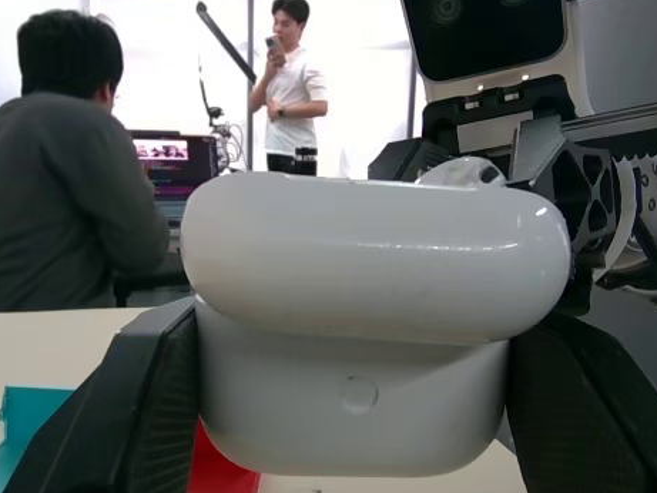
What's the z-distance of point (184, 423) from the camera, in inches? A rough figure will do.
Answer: 3 in
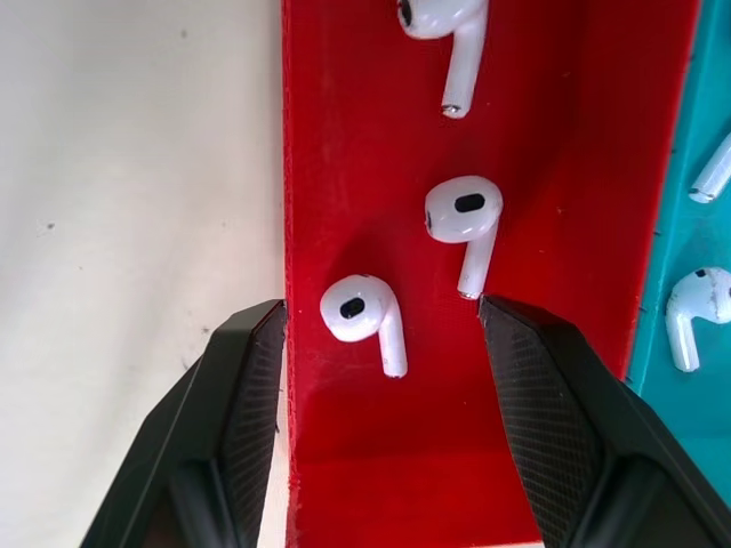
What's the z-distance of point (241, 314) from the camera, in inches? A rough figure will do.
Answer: 3 in
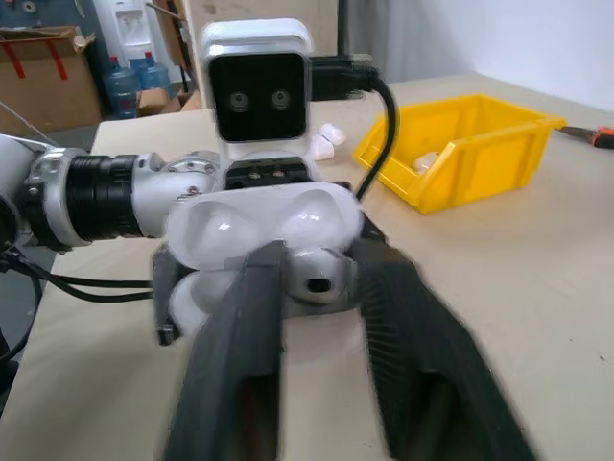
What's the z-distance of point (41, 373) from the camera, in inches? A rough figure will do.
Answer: 10 in
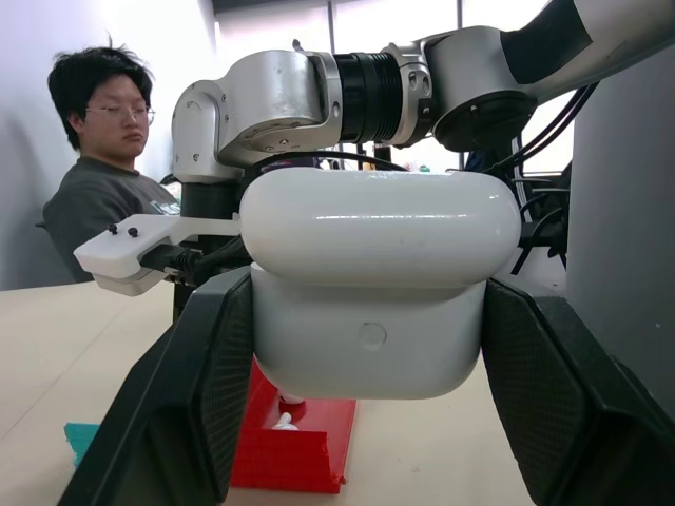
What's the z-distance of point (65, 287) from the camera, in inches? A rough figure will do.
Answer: 31 in
